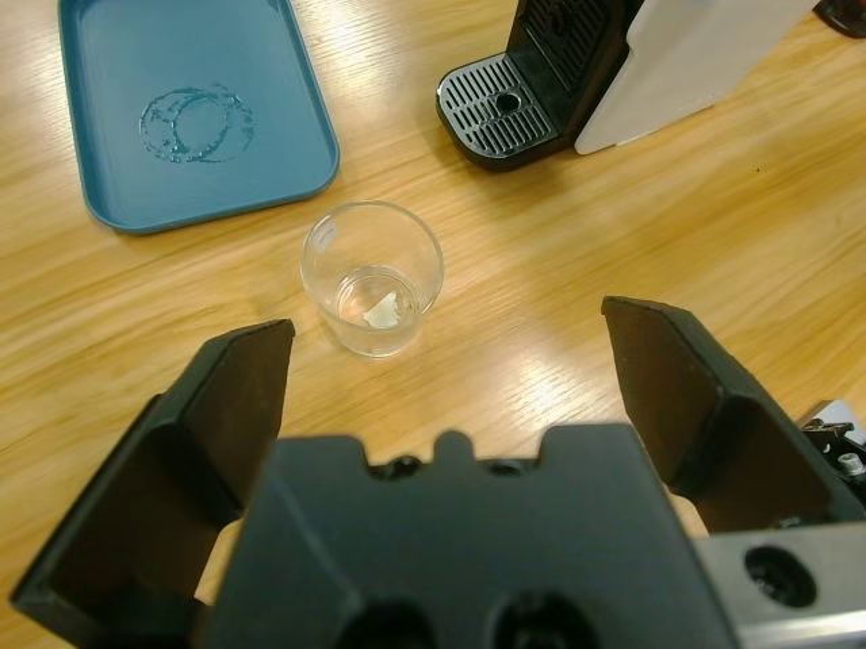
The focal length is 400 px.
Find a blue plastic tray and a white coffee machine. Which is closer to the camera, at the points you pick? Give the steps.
Blue plastic tray: pixel (196, 107), depth ≈ 29.3 cm
White coffee machine: pixel (590, 75), depth ≈ 25.6 cm
Compare the depths: 25.6 < 29.3
Closer to the camera: white coffee machine
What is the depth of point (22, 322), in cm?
24.7
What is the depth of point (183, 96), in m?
0.294
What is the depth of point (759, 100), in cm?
38.3
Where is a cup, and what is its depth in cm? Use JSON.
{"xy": [371, 257], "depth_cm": 29.0}
